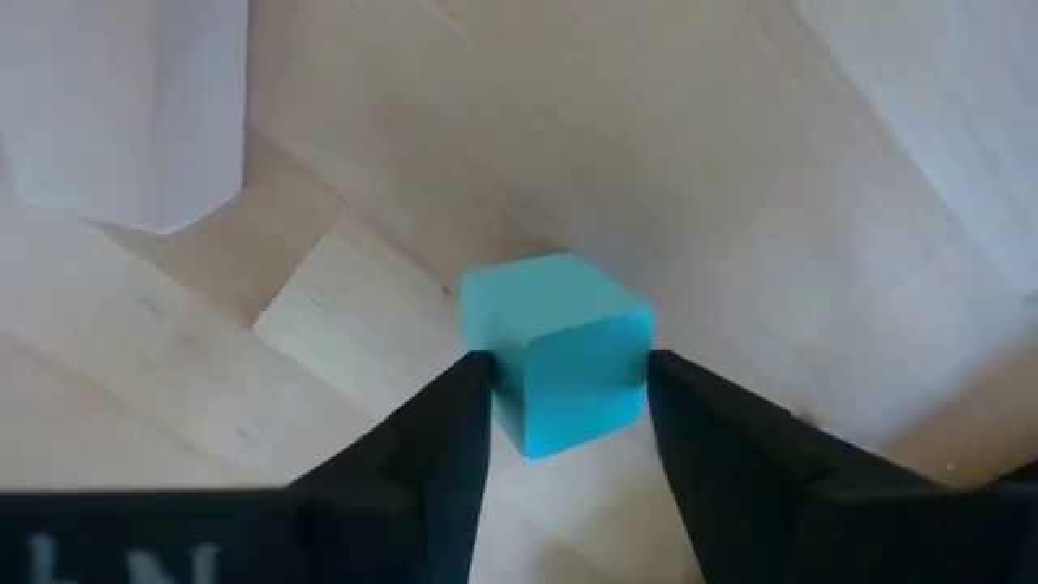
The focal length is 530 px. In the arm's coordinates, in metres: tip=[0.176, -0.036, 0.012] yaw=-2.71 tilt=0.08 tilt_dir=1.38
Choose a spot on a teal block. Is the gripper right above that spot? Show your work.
Teal block: at (558, 373)
Spot straight below the gripper: (569, 378)
Error right in the image ≈ -0.002 m
Error up in the image ≈ 0.007 m
Image right, in the arm's axes = (cos(yaw), sin(yaw)) = (cos(-2.71), sin(-2.71)) = (-0.908, -0.418)
Image up, in the arm's axes = (-sin(yaw), cos(yaw)) = (0.418, -0.908)
Move = error right × image right + error up × image up = -0.002 × (-0.908, -0.418) + 0.007 × (0.418, -0.908) = (0.005, -0.006) m
New position = tip + move = (0.176, -0.036) + (0.005, -0.006) = (0.181, -0.042) m
Distance to move = √(0.005² + (-0.006)²) = 0.008 m
Lined up (within 0.02 m)? 0.008 < 0.02, so yes
